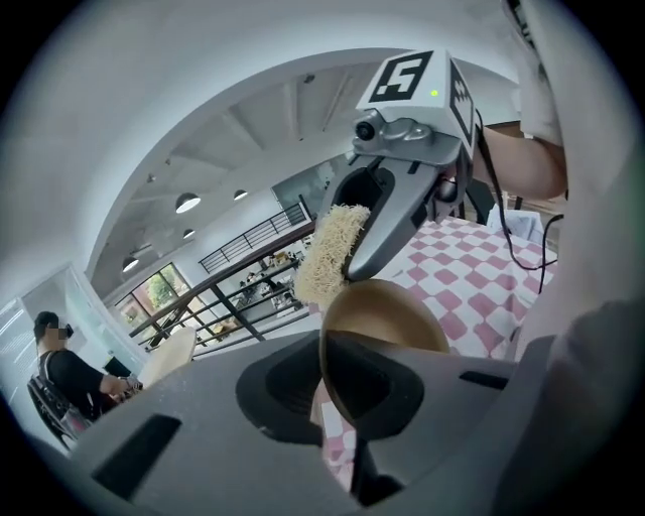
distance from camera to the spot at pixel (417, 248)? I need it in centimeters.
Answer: 71.1 centimeters
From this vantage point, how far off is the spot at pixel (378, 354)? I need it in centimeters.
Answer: 7.2 centimeters
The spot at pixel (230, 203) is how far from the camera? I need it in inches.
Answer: 228.9 inches
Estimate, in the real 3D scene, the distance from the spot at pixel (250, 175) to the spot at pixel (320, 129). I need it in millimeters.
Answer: 3639 millimeters
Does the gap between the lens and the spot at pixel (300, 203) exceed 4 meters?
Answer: Yes
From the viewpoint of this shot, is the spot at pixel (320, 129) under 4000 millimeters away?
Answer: No
